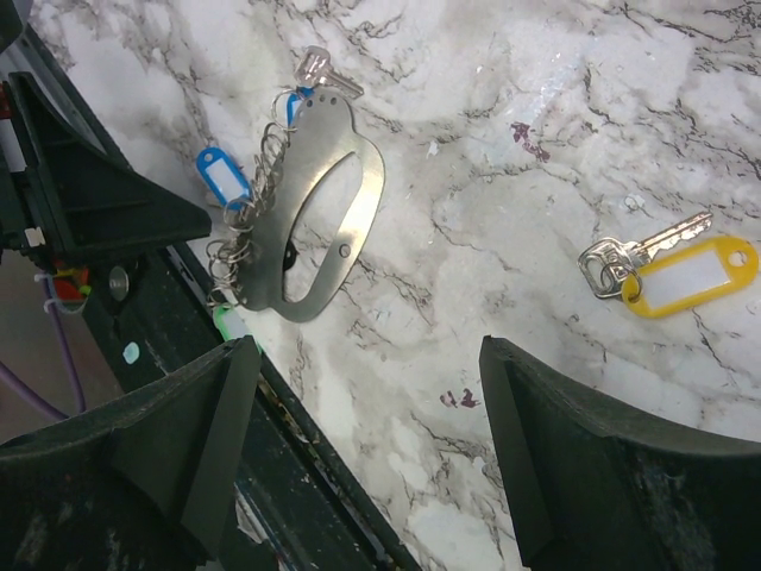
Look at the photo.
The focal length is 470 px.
### From the camera's view, the space between the yellow-tagged key at [715, 268] and the silver key at [315, 71] lies on which side of the silver key at [315, 71], left or right?
right

### Suppose the picture is drawn on a screen starting at its top row. Which shows up first, the yellow-tagged key at [715, 268] or the silver key at [315, 71]?
the silver key

### If the blue tag at [218, 169] and the yellow-tagged key at [715, 268] swapped places, would the blue tag at [218, 169] look bigger to the camera afterward?
yes

### Suppose the silver key at [315, 71] and the yellow-tagged key at [715, 268] were shifted, keeping their distances from the camera, so it looked straight through both. Which would be at the back, the silver key at [315, 71] or the yellow-tagged key at [715, 268]?
the silver key

### Which direction would be a mistaken instruction for sliding from the yellow-tagged key at [715, 268] over to the blue tag at [218, 169] in this image, left or right?
right

### If a wipe transition reveals the image starting from the right edge, is the gripper revealed after or before the blue tag at [218, 169]?
before

